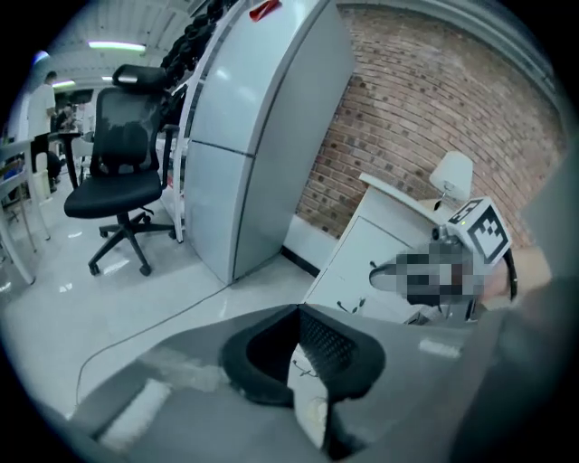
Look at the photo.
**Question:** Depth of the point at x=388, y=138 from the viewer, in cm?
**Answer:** 59.2

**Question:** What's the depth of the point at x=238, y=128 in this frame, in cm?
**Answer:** 36.8

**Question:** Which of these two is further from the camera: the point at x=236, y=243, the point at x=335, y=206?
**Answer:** point at x=335, y=206

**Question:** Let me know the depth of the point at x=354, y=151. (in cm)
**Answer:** 71.2

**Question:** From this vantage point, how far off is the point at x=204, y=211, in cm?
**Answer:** 59.0

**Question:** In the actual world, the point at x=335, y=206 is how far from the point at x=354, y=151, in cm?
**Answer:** 36.7

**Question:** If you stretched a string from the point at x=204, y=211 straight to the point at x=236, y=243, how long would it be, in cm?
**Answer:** 23.3

